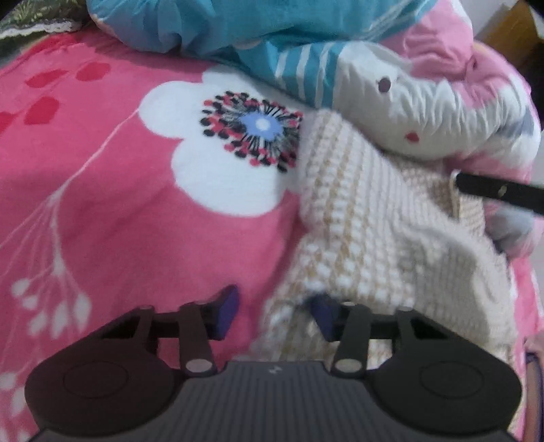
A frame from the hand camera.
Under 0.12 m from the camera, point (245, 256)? No
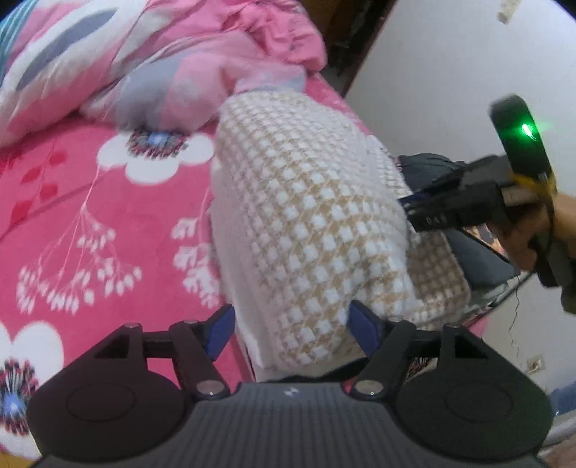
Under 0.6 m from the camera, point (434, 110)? No
